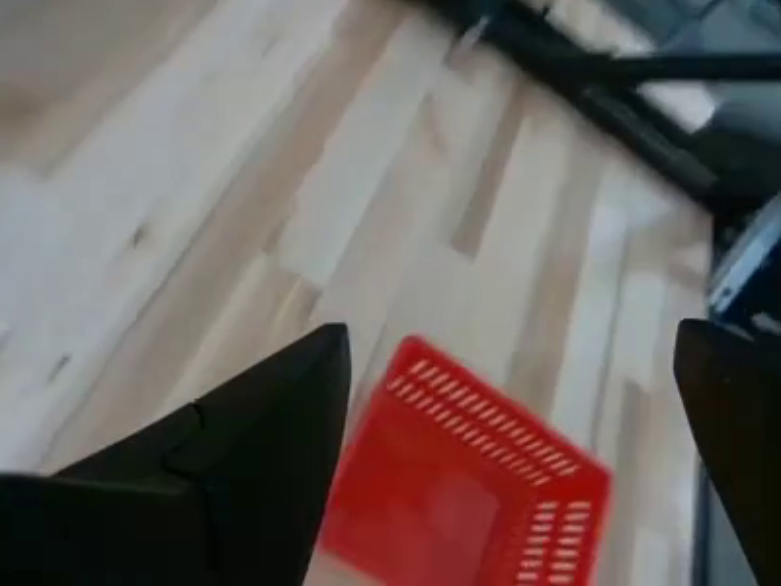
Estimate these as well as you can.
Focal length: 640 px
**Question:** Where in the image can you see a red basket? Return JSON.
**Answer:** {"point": [459, 489]}

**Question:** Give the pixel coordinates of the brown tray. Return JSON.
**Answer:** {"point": null}

